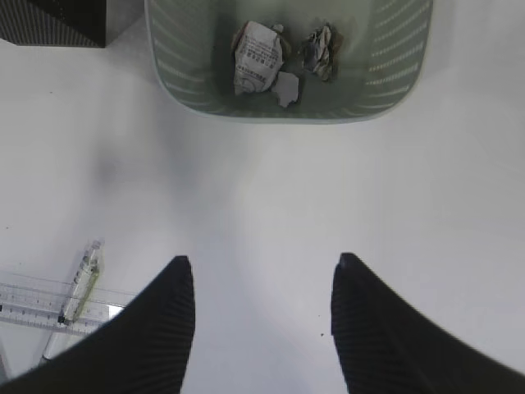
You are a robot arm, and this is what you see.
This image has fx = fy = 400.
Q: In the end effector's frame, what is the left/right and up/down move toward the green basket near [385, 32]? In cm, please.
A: right: 9.2 / up: 5.1
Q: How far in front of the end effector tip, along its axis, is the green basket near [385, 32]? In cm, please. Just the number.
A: 19.8
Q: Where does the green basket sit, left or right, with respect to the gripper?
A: right
